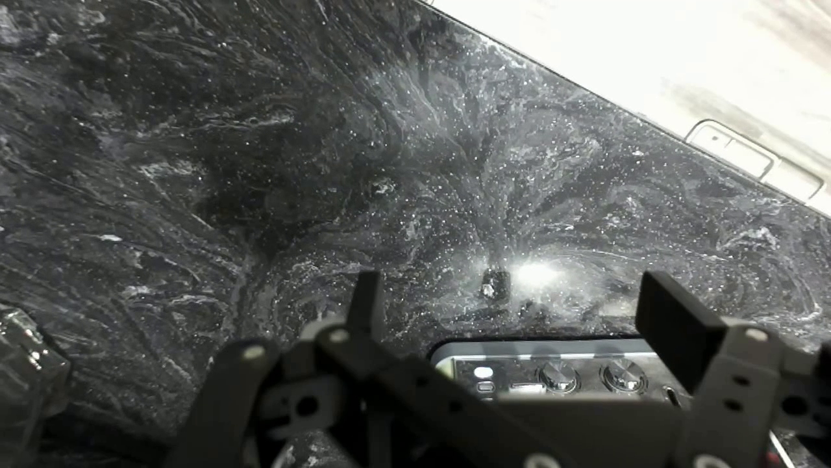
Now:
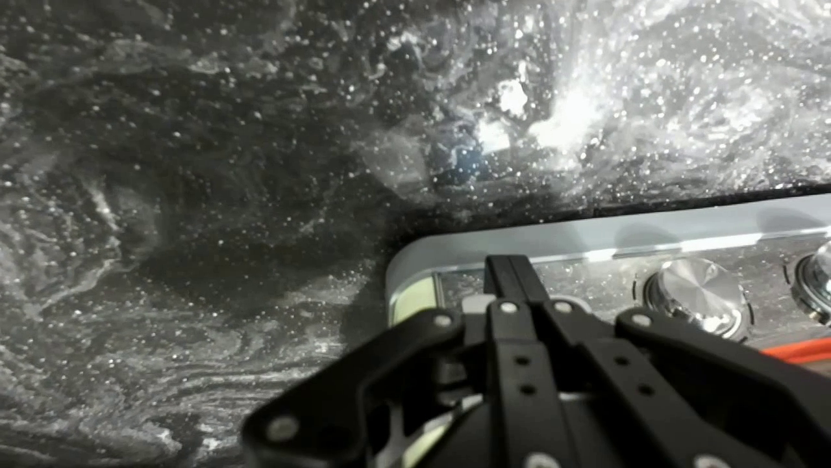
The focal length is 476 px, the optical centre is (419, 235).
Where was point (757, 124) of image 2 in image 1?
[591, 307]
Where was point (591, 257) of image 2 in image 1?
[521, 357]
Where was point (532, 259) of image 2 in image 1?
[495, 356]
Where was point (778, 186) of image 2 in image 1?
[610, 333]
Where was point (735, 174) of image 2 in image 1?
[588, 327]
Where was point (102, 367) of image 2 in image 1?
hidden
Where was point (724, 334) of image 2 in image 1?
[568, 392]
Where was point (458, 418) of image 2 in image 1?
on the gripper
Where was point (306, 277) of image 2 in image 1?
hidden
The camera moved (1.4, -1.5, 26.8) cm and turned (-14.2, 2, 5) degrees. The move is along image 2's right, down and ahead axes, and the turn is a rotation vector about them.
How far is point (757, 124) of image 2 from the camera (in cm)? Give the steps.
Match in image 1: (591, 307)
Lens distortion: small
With the camera's turn undone = (591, 307) rotated by (14.2, -2, -5) degrees = (572, 174)
Shift in x = 572 - 757 = -185 px
Pixels from centre = 572 - 419 = 153 px
Depth = (focal length * move right - pixels from centre * move ahead) / shift = (476 * 1.4 - 153 * 26.8) / (-185) = (666.4 - 4100.4) / (-185) = -3434 / (-185) = 18.6 cm
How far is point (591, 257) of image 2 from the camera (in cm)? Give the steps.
Match in image 1: (521, 357)
Lens distortion: small
With the camera's turn undone = (521, 357) rotated by (14.2, -2, -5) degrees = (506, 228)
Shift in x = 506 - 591 = -85 px
Pixels from centre = 506 - 419 = 87 px
Depth = (focal length * move right - pixels from centre * move ahead) / shift = (476 * 1.4 - 87 * 26.8) / (-85) = (666.4 - 2331.6) / (-85) = -1665.2 / (-85) = 19.6 cm
